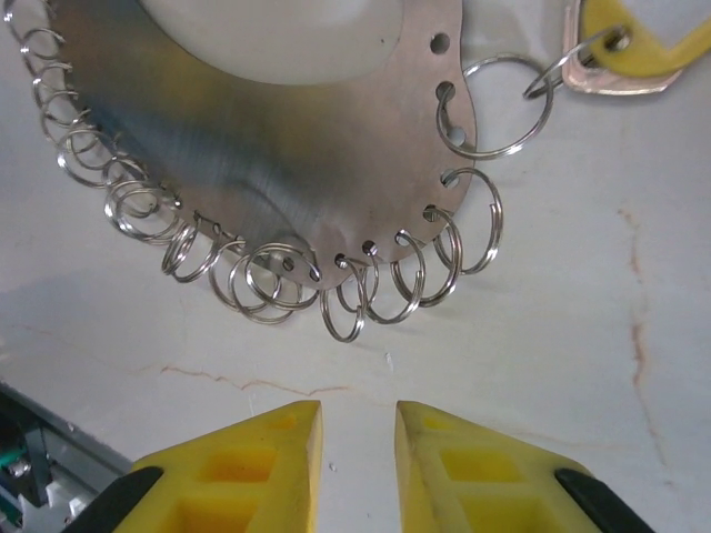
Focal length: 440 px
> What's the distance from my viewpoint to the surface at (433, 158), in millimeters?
102 mm.
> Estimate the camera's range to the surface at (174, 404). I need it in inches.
7 in.
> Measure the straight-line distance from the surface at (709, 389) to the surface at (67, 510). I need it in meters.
0.35 m.
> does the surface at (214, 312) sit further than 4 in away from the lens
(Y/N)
Y.
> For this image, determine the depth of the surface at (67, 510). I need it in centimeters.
28 cm.
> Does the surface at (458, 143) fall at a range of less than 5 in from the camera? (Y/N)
Y.
